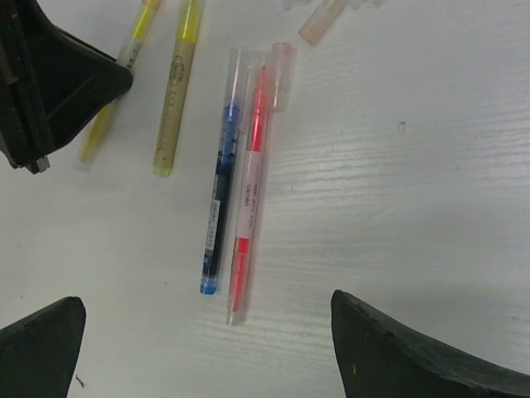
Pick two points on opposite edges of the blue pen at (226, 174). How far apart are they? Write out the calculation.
Real size ≈ 14.0 cm
Edge pixels: (211, 294), (243, 50)
Size in pixels = √((243 - 211)² + (294 - 50)²) = 246 px
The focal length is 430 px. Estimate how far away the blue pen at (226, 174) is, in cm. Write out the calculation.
Distance from the camera = focal length · real size / size in pixels = 430 · 14.0 / 246 = 24.5 cm
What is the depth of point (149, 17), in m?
0.267
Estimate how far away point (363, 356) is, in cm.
11.6
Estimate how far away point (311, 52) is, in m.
0.216
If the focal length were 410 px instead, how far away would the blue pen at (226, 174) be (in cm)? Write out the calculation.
Distance from the camera = focal length · real size / size in pixels = 410 · 14.0 / 246 = 23.3 cm
